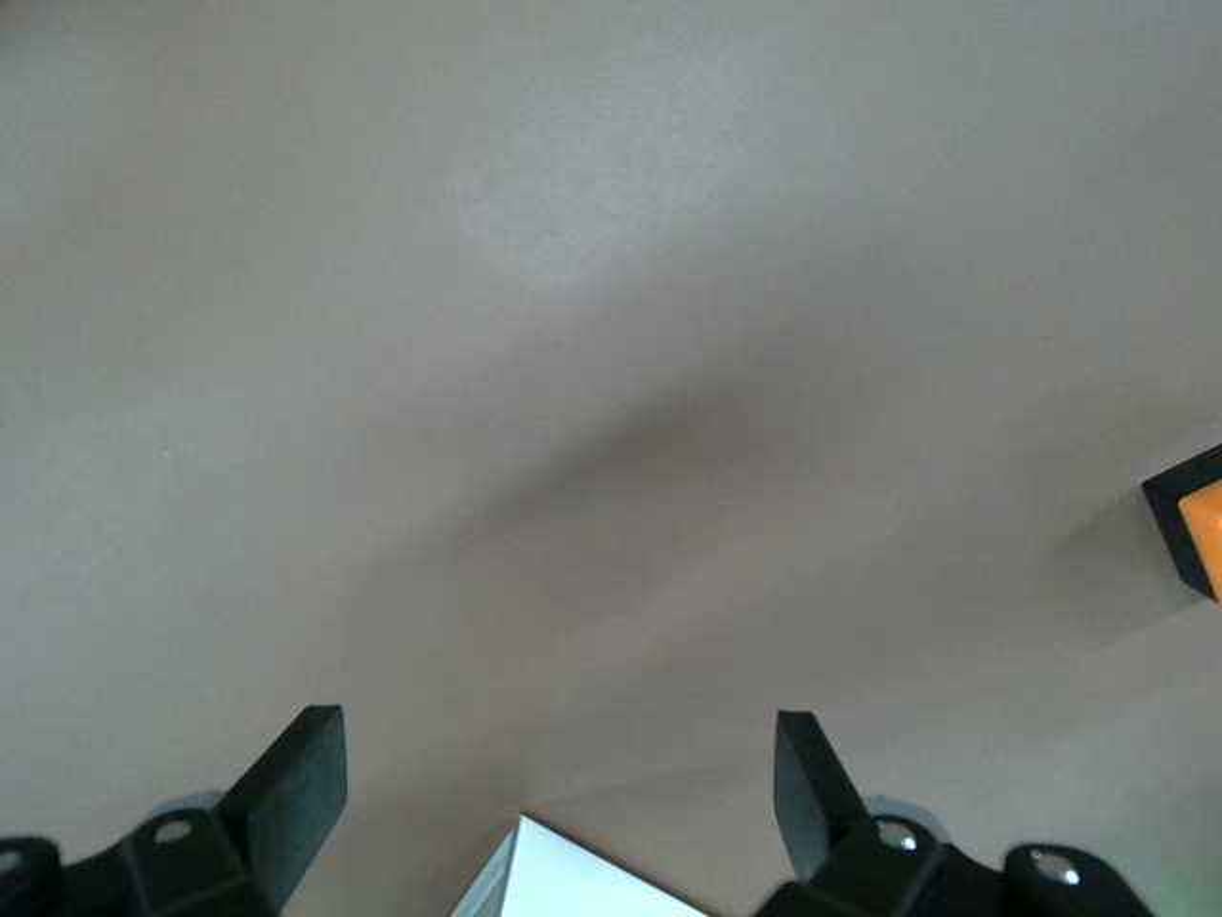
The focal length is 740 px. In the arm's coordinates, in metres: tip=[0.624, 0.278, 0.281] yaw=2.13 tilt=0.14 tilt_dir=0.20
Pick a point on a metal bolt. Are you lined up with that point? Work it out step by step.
Metal bolt: pixel (898, 835)
Spot straight below the gripper: (617, 443)
Error right in the image ~ 0.053 m
Error up in the image ~ 0.021 m (measured parallel to the ground, though from here the point appears below the landing spot)
Image right, in the arm's axes = (cos(yaw), sin(yaw)) = (cos(2.13), sin(2.13)) = (-0.531, 0.848)
Image up, in the arm's axes = (-sin(yaw), cos(yaw)) = (-0.848, -0.531)
Move = error right * image right + error up * image up = 0.053 * (-0.531, 0.848) + 0.021 * (-0.848, -0.531) = (-0.046, 0.034) m
Goal = tip + move = (0.624, 0.278) + (-0.046, 0.034) = (0.578, 0.312) m
Length of the move = sqrt((-0.046)**2 + 0.034**2) = 0.057 m
Lined up (within 0.02 m)? 0.057 >= 0.02, so no
